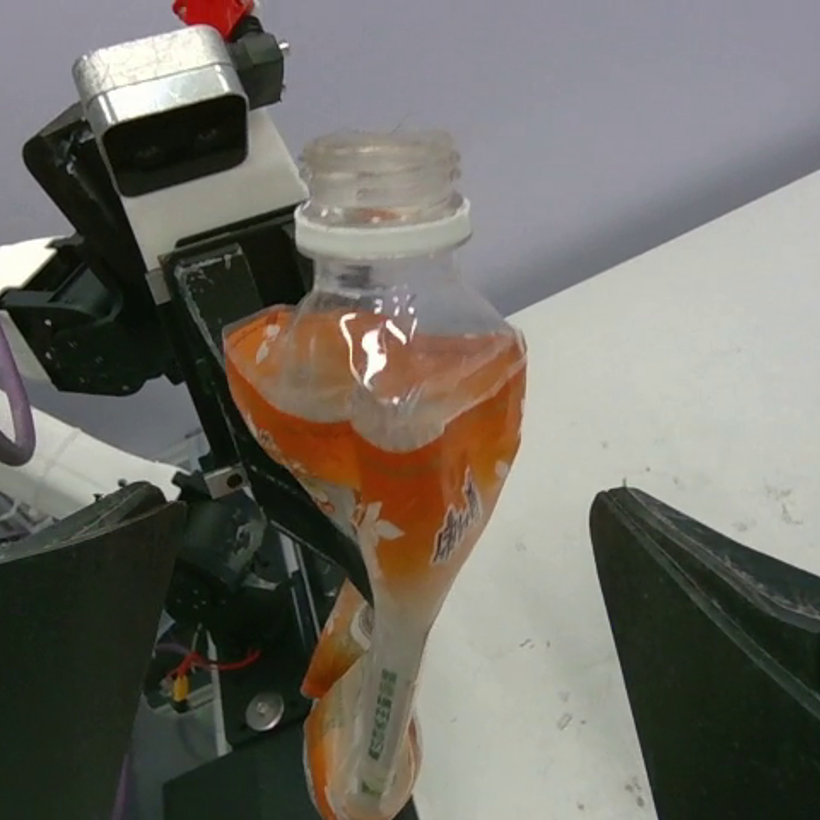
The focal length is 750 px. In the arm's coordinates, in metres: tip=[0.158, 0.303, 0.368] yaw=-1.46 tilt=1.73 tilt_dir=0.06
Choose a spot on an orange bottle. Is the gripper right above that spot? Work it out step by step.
Orange bottle: at (374, 374)
Spot straight below the gripper: (382, 499)
Offset right in the image: about 0.011 m
Offset up in the image: about -0.004 m
Image right, in the arm's axes = (cos(yaw), sin(yaw)) = (cos(-1.46), sin(-1.46)) = (0.111, -0.994)
Image up, in the arm's axes = (-sin(yaw), cos(yaw)) = (0.994, 0.111)
Move = offset right * image right + offset up * image up = 0.011 * (0.111, -0.994) + (-0.004) * (0.994, 0.111) = (-0.003, -0.011) m
Target = tip + move = (0.158, 0.303) + (-0.003, -0.011) = (0.155, 0.292) m
Distance to move = sqrt((-0.003)^2 + (-0.011)^2) = 0.011 m
Lined up (within 0.02 m)? 0.011 < 0.02, so yes
